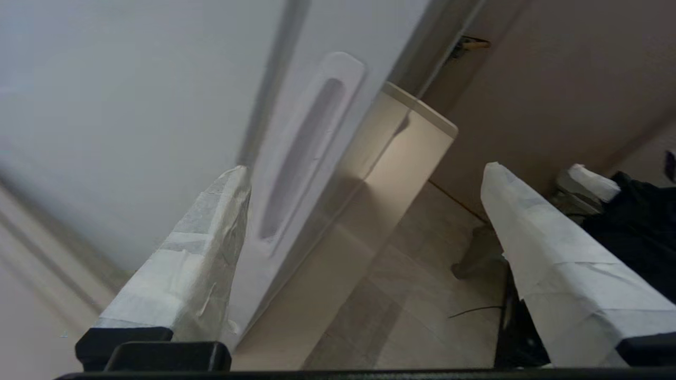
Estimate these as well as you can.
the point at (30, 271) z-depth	30.9 cm
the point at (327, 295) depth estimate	43.7 cm
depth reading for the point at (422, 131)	88.8 cm
